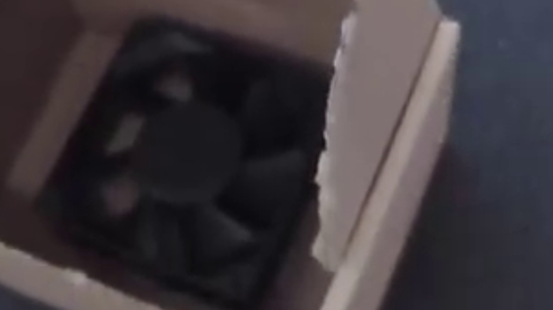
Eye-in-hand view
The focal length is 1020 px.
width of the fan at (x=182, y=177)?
9.5 cm

